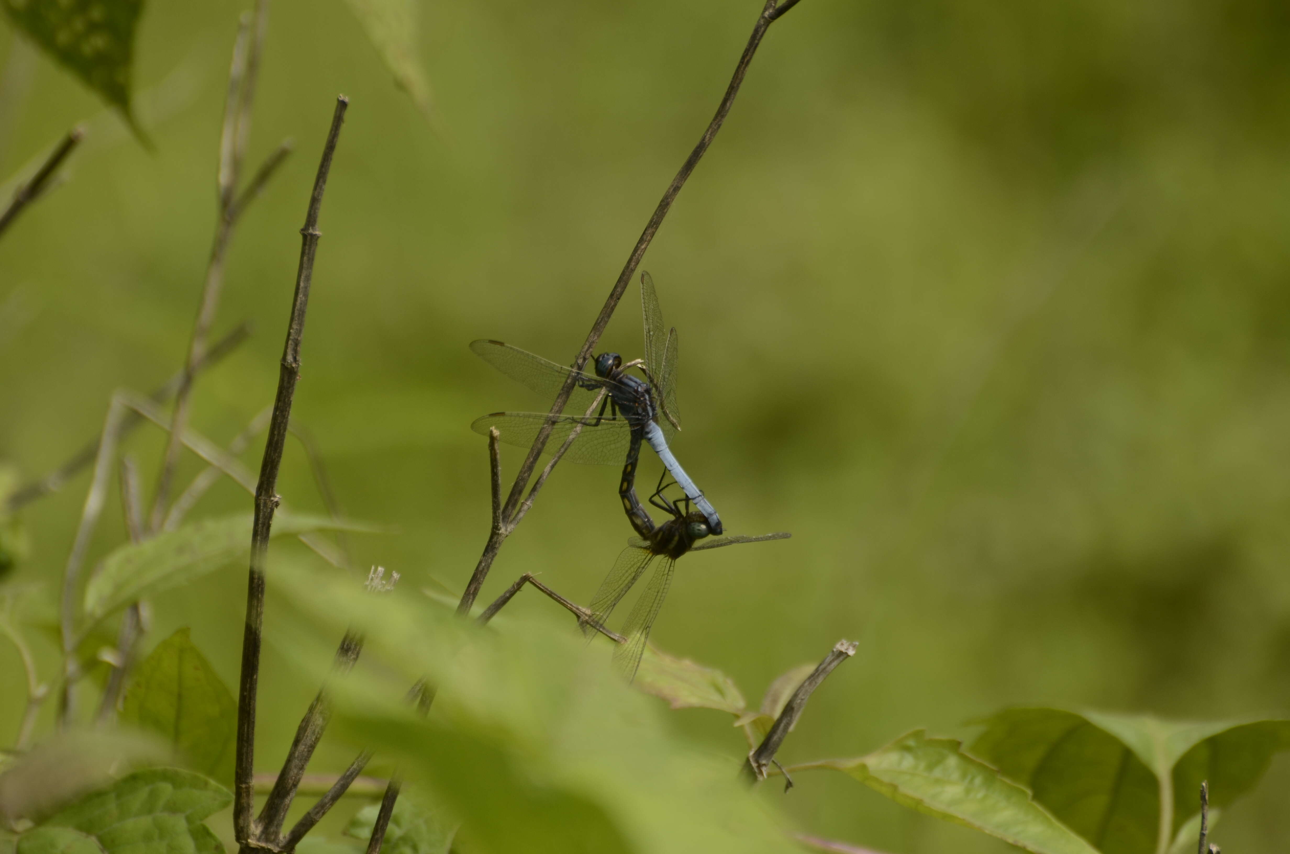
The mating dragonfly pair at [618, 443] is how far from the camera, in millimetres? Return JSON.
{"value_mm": 214}

